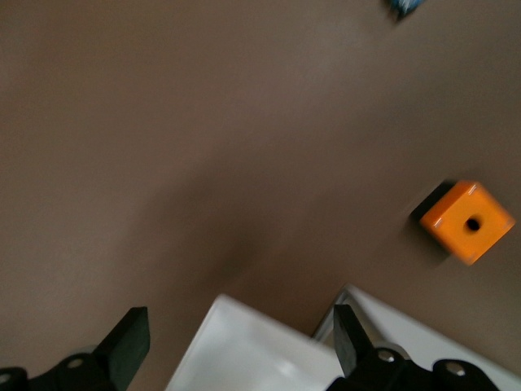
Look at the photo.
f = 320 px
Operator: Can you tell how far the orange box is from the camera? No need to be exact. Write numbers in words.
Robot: forty centimetres
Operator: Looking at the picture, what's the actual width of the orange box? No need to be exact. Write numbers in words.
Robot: nine centimetres
